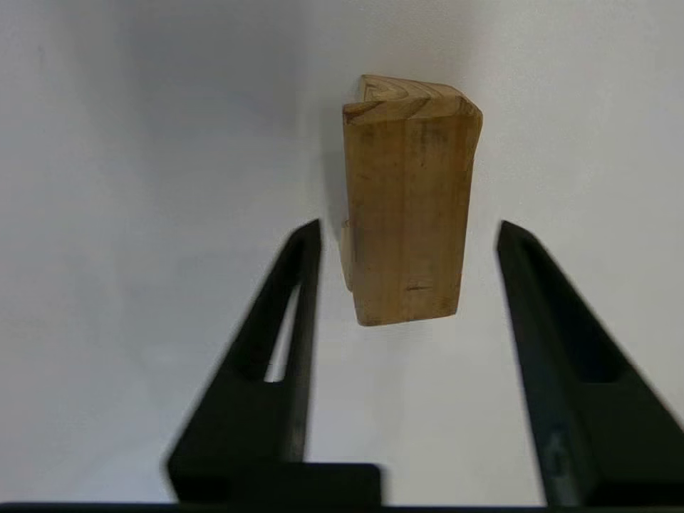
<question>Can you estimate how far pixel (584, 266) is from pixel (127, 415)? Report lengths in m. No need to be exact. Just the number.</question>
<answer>0.21</answer>
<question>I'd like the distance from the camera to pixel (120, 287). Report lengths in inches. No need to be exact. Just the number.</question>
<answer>7</answer>
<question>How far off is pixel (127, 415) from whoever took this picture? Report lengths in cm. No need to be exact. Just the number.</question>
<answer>21</answer>
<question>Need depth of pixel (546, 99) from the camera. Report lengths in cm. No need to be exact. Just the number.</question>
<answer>15</answer>
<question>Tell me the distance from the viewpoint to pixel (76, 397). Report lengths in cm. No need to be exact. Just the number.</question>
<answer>20</answer>
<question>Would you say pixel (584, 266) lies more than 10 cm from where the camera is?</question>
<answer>yes</answer>
